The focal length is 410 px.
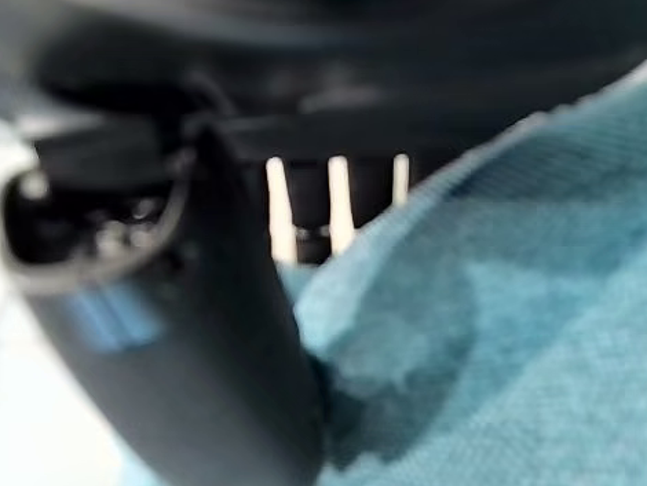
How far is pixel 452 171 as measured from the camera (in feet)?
0.287

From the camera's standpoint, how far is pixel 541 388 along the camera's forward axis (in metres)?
0.075

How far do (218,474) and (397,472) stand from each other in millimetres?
37

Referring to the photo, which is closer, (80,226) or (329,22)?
(329,22)

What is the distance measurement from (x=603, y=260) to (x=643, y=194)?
14 millimetres

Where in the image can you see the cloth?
(580, 333)

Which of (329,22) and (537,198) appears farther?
(537,198)

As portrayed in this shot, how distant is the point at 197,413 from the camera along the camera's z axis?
0.073 m

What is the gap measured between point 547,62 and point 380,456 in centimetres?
8.3

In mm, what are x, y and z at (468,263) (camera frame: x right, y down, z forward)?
(31, 4, 85)

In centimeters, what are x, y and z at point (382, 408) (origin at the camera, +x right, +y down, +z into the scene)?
(1.3, 3.6, 9.2)

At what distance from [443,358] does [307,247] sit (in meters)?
0.084

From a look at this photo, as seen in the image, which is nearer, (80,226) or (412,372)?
(80,226)

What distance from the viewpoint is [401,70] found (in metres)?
0.054

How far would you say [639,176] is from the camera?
7.1 centimetres

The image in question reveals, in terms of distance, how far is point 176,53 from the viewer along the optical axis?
0.050 m

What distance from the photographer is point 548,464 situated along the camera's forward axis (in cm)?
7.3

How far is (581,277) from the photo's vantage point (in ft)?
0.243
